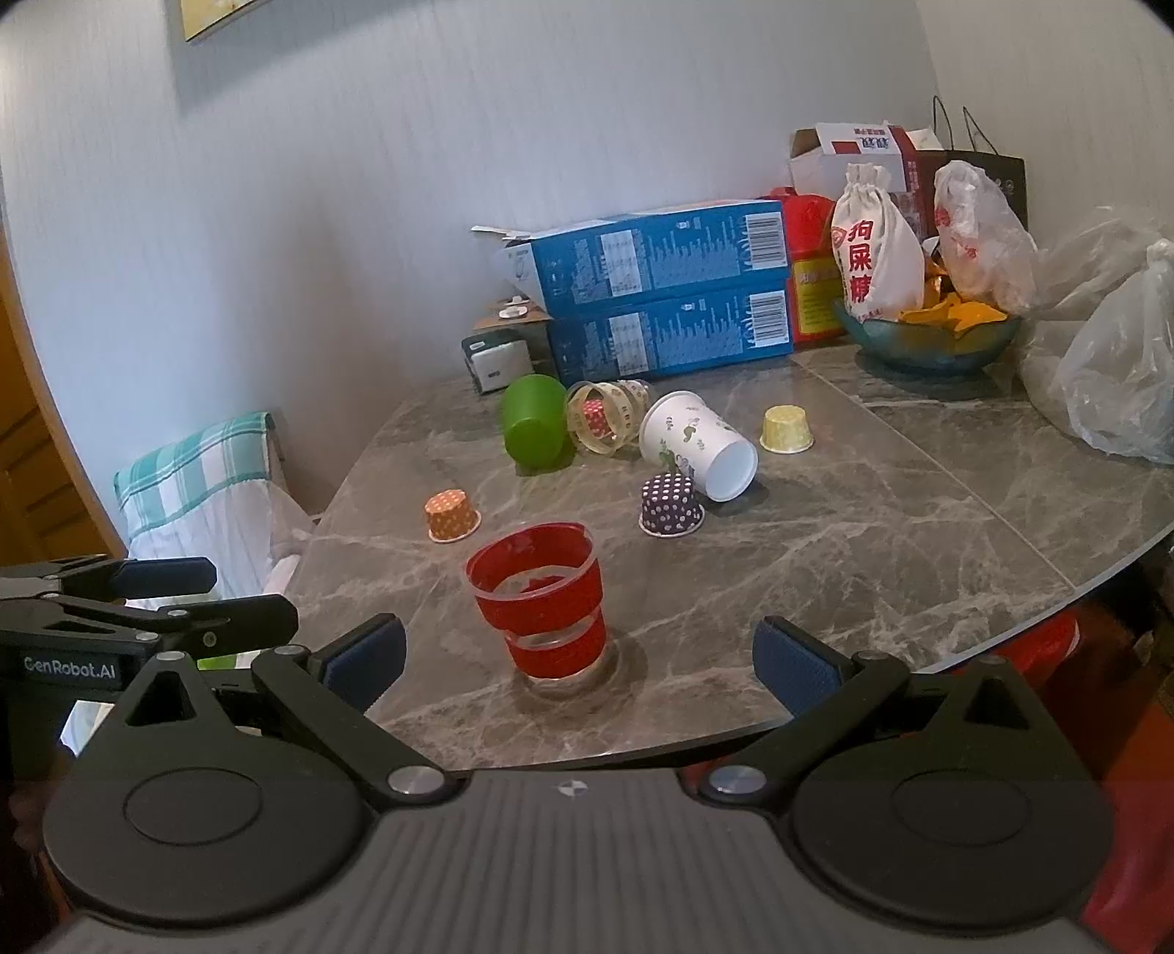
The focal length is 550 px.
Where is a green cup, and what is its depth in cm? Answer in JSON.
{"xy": [536, 398], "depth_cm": 53.3}
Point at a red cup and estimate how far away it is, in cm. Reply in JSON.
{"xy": [532, 610], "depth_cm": 26.0}
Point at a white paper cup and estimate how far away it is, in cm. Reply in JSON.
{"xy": [682, 435], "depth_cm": 41.0}
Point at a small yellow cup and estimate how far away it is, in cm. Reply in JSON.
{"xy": [784, 425], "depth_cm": 44.7}
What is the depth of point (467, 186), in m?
0.77
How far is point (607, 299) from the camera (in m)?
0.62
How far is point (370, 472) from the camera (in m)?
0.63
